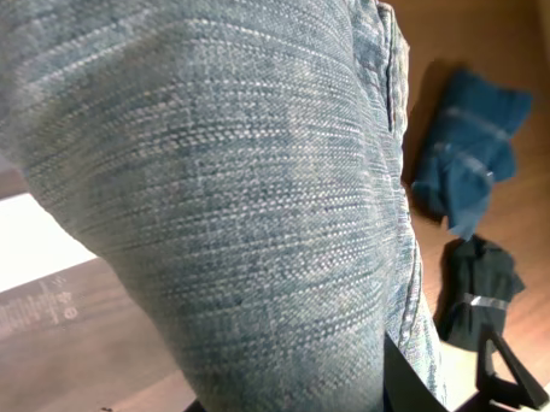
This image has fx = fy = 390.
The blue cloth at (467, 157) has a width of 5 inches.
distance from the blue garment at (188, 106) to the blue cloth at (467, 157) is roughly 20 inches
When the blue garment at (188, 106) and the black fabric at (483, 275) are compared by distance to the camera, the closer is the blue garment.
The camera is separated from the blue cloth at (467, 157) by 21 inches.
